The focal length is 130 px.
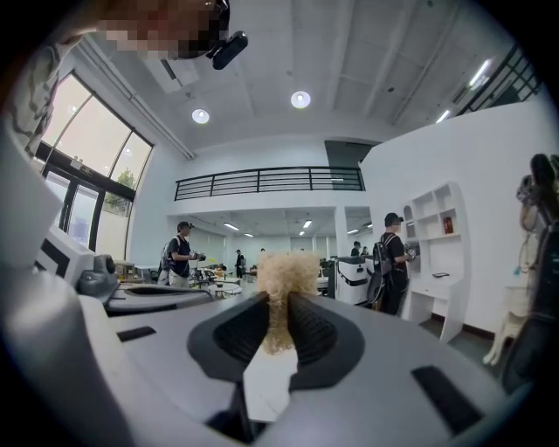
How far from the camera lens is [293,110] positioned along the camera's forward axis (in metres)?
3.592

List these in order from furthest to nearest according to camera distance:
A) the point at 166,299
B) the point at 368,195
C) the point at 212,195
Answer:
the point at 212,195 > the point at 368,195 > the point at 166,299

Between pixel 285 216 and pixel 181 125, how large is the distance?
5.060 m

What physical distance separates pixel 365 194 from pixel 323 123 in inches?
109.79

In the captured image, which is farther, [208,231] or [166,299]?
[208,231]

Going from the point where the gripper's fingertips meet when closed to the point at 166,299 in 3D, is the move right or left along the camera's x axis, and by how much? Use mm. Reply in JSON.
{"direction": "left", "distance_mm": 100}

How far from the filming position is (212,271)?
5403mm

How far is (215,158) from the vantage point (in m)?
4.029

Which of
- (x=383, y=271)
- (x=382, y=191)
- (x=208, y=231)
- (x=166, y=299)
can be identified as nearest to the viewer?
(x=166, y=299)

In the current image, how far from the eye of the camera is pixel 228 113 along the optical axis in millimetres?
3371

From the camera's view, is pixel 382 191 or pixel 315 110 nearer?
pixel 382 191

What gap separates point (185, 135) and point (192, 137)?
27.9cm

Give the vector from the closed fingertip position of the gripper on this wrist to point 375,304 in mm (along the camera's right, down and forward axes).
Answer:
(1654, 1312, 1707)

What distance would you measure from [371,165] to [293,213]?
265.7 cm

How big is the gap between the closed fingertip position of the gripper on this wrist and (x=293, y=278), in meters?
0.020

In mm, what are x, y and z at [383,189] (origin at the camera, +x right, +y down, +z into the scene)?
(2345, -857, 2527)

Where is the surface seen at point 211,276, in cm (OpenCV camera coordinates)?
(-298.7, 216.9, 512.5)

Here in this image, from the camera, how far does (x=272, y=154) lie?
12.777 ft

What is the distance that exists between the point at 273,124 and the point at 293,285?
5032 mm

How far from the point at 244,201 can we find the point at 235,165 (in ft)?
4.702

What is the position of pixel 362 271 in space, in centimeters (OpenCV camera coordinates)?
(144.9, 80.2, 207.4)

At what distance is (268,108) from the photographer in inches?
137.16

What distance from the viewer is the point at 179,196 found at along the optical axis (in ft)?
12.573

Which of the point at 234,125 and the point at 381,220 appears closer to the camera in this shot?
the point at 381,220

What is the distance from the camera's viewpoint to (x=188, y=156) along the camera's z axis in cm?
401.3

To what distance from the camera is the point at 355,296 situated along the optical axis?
1.940 metres

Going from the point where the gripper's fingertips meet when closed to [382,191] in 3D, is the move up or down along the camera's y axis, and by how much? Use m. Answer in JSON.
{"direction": "up", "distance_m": 0.861}
